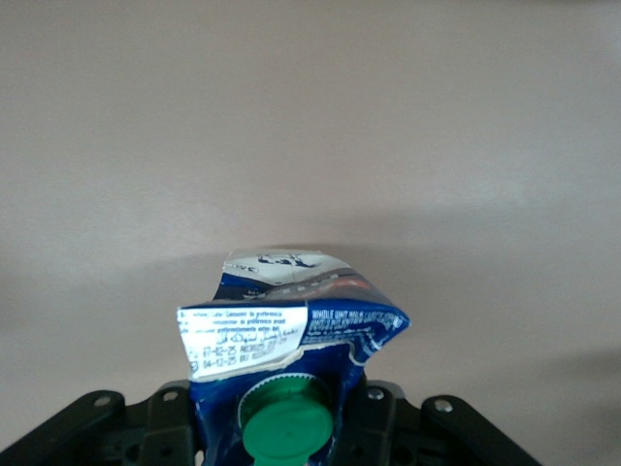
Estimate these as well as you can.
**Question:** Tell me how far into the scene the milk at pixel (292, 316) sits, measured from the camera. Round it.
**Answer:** about 11 cm

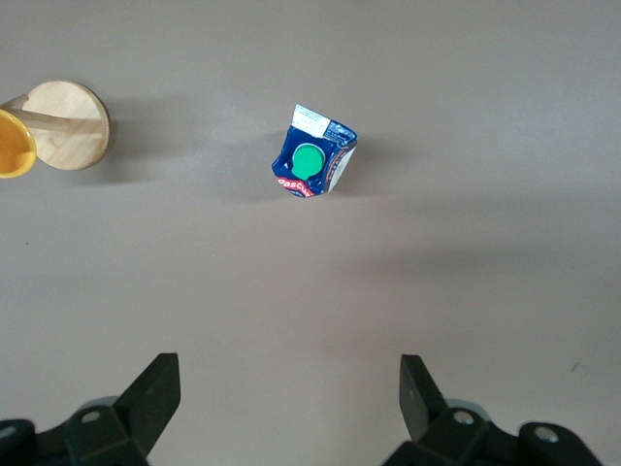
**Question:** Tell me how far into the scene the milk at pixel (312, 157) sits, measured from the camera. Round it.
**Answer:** about 38 cm

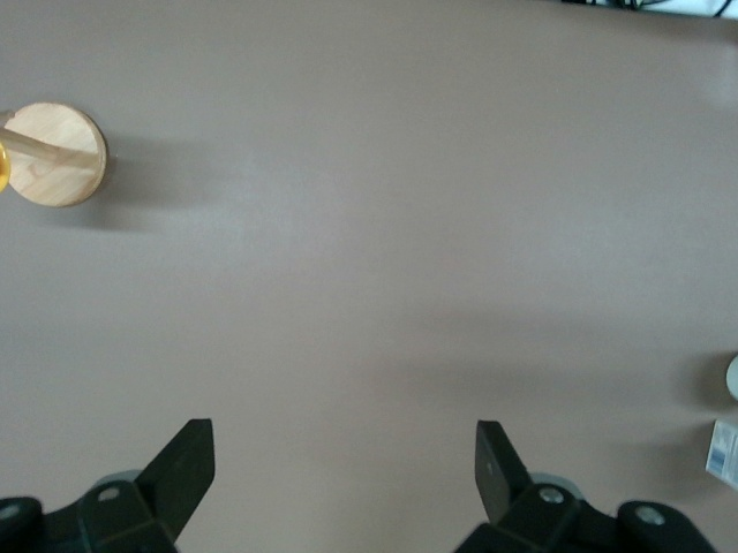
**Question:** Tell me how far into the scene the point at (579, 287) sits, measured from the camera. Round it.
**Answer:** about 60 cm

